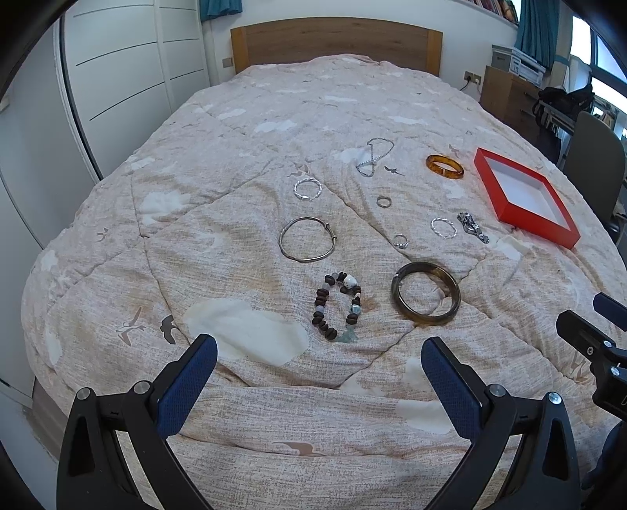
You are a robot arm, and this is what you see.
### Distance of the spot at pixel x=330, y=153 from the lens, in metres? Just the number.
0.398

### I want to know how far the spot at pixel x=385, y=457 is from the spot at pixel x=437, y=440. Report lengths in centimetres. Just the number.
4.6

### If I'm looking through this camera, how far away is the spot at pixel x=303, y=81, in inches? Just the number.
36.0

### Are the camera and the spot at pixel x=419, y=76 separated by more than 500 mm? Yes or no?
yes

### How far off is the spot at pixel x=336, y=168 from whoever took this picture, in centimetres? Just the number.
35.8

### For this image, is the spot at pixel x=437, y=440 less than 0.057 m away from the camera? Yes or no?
no

